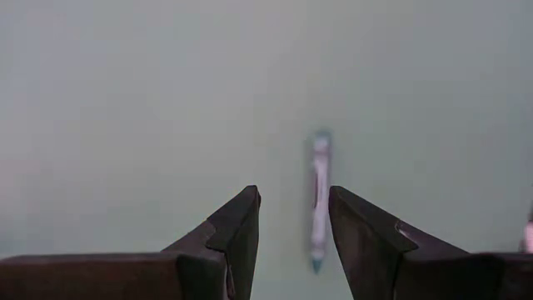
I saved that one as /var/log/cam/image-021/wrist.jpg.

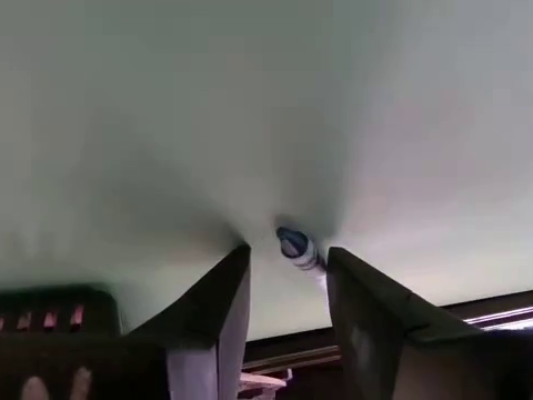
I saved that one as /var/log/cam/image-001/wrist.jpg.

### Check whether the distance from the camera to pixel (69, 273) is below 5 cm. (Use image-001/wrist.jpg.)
No

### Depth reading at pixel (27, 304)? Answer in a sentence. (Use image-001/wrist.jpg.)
Seen from the camera, pixel (27, 304) lies at a depth of 10.2 cm.

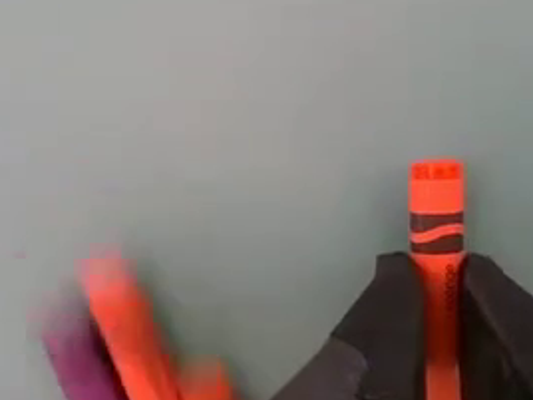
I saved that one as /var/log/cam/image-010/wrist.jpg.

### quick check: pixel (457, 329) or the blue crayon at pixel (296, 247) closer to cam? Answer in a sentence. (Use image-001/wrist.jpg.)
When pixel (457, 329) and the blue crayon at pixel (296, 247) are compared by distance to the camera, the closer is pixel (457, 329).

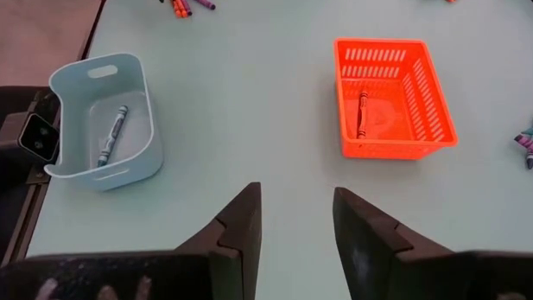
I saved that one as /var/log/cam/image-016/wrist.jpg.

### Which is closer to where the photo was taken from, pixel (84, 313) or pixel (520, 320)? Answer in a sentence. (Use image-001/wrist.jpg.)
For pixel (84, 313) versus pixel (520, 320), closer to the camera is pixel (84, 313).

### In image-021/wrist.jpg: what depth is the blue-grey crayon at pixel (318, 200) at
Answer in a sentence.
The estimated depth of the blue-grey crayon at pixel (318, 200) from the camera is 18.4 cm.

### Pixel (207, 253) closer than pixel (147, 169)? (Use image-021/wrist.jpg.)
Yes

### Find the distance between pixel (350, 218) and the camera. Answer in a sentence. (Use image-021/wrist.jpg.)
Measured from the camera, pixel (350, 218) is 8.2 cm away.

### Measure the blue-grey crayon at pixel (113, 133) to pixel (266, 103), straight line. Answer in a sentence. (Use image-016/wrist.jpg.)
The direct distance between the blue-grey crayon at pixel (113, 133) and pixel (266, 103) works out to 19.4 cm.

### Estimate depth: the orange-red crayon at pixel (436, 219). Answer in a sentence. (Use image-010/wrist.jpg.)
The image puts the orange-red crayon at pixel (436, 219) at a depth of 9.7 cm.

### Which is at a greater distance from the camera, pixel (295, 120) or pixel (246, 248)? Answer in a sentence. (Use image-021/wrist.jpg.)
Measured from the camera, the farther of pixel (295, 120) and pixel (246, 248) is pixel (295, 120).

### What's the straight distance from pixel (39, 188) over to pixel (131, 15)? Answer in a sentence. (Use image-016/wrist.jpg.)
The vector from pixel (39, 188) to pixel (131, 15) has a length of 31.5 cm.

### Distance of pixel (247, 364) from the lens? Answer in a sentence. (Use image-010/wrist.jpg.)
From where the picture was taken, pixel (247, 364) is about 11.8 cm away.

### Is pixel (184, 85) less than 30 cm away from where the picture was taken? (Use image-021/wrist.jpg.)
Yes

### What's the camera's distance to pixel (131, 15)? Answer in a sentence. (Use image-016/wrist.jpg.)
From the lens, pixel (131, 15) is about 47.6 cm away.

